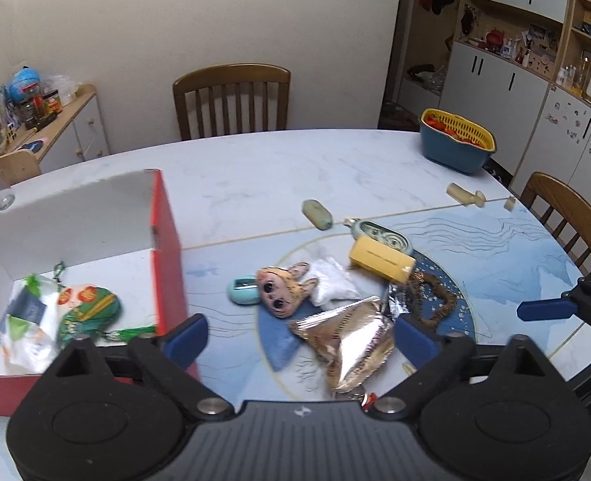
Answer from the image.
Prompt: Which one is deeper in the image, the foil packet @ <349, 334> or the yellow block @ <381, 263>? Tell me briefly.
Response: Probably the yellow block.

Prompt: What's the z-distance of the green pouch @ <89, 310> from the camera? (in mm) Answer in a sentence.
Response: Its depth is about 244 millimetres.

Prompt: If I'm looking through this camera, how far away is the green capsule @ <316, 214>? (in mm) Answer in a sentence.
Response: I'd estimate 399 millimetres.

